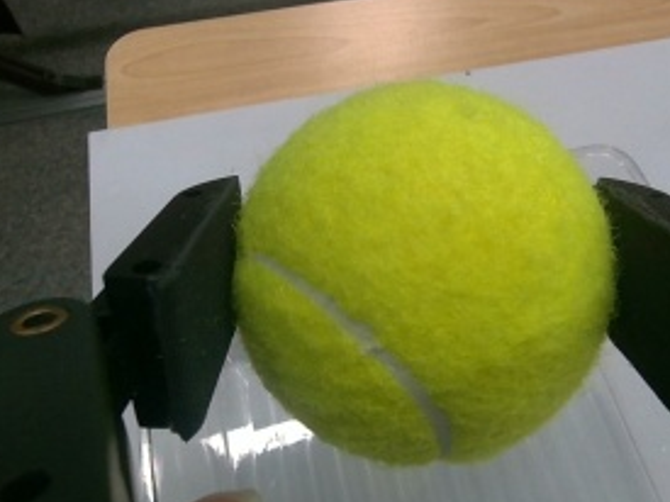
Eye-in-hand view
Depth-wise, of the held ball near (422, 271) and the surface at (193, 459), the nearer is the held ball near (422, 271).
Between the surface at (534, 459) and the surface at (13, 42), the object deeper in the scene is the surface at (13, 42).
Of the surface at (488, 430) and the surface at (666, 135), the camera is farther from the surface at (666, 135).
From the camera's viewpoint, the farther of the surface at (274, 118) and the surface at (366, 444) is the surface at (274, 118).
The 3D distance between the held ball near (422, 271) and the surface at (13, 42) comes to 1516 mm.
